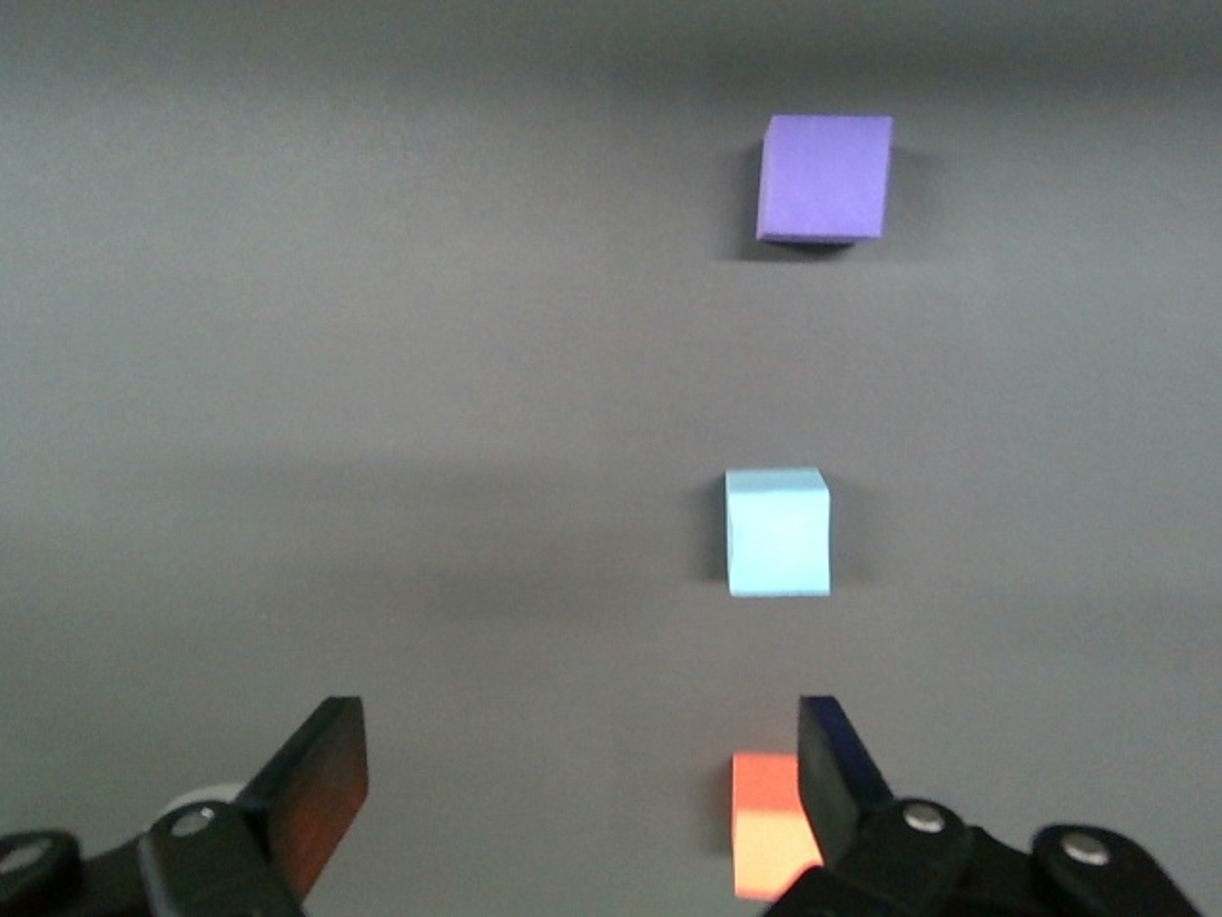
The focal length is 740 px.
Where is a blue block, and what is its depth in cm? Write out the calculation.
Position in the image: (776, 532)
Edges: (726, 533), (829, 533)
Span in pixels = 829 - 726 = 103 px
True span ≈ 5.9 cm
Distance from the camera = focal length * true span / span in pixels = 740 * 5.9 / 103 = 42.4 cm
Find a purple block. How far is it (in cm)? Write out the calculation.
Position in the image: (823, 180)
Edges: (822, 243), (826, 115)
Span in pixels = sqrt((826 - 822)^2 + (243 - 115)^2) = 128 px
True span ≈ 6.6 cm
Distance from the camera = focal length * true span / span in pixels = 740 * 6.6 / 128 = 38.2 cm
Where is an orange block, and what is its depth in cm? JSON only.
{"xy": [768, 824], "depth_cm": 47.6}
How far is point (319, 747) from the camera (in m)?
0.131
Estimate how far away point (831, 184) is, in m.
0.393
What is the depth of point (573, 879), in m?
0.572
